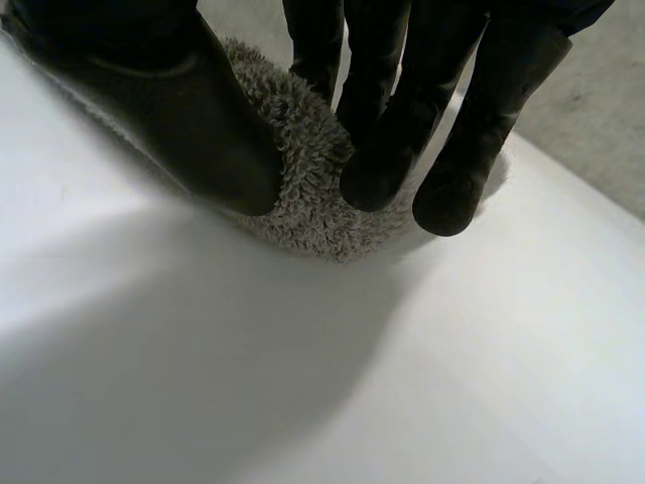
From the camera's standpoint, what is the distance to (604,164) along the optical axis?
537 mm

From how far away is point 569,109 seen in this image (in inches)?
21.30

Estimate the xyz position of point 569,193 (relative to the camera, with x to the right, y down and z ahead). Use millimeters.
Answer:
(302, -55, 474)

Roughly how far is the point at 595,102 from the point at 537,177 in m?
0.17

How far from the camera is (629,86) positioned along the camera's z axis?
1.639 feet

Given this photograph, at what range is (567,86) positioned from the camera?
53.4 cm

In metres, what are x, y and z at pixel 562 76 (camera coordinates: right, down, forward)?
(0.332, -0.221, 0.535)

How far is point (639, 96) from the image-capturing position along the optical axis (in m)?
0.50

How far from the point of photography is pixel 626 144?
1.700ft

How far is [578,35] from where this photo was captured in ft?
1.69

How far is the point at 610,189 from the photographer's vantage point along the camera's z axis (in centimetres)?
54.2

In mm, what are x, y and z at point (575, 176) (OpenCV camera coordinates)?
(360, -87, 552)

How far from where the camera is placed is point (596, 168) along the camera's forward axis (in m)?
0.54
